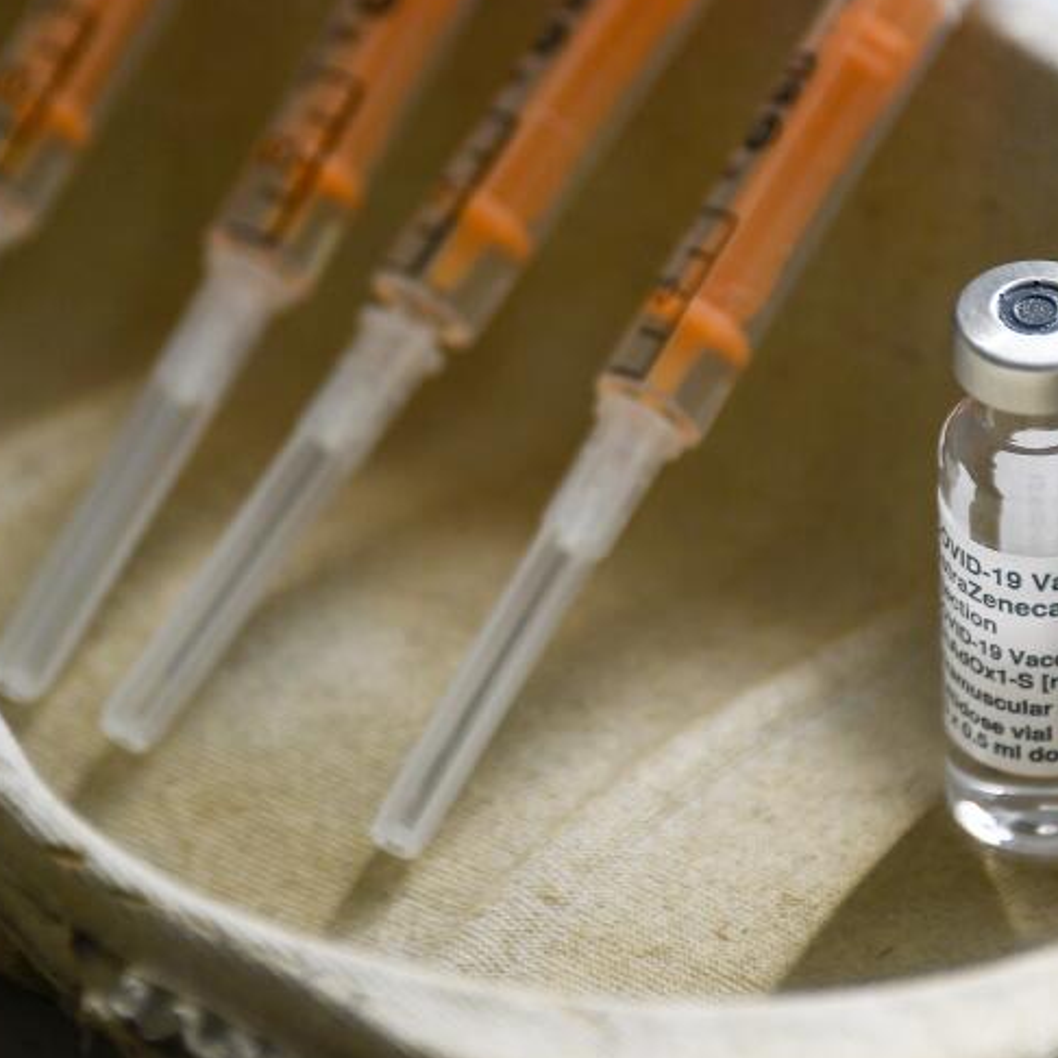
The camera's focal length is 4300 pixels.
Prompt: What distance separates the syringe barrel at (399, 14) from the camera (centimeters)? No need to be exact.
Response: 39

